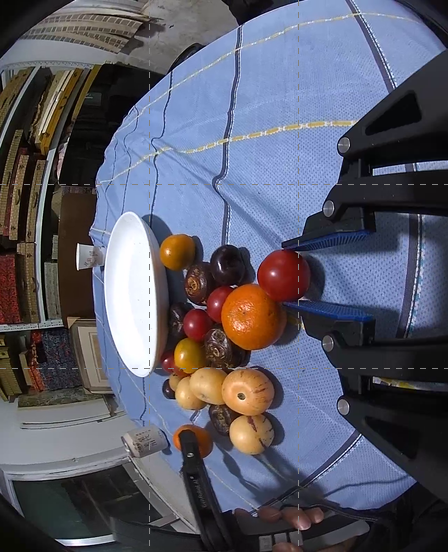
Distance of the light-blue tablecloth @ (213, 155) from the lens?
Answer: The range from the camera to the light-blue tablecloth @ (213, 155) is 20.2 cm.
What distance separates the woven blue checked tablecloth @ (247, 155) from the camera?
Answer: The distance from the camera to the woven blue checked tablecloth @ (247, 155) is 16.9 cm.
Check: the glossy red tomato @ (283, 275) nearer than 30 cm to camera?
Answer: yep
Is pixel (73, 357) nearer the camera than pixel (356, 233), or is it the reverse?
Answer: Between pixel (73, 357) and pixel (356, 233), the one closer to the camera is pixel (356, 233).
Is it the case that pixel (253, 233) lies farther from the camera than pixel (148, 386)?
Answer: nope
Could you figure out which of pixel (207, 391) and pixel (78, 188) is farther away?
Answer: Looking at pixel (207, 391) and pixel (78, 188), the one further back is pixel (78, 188).
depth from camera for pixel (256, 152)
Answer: Pixel (256, 152) has a depth from the camera of 16.2 cm.
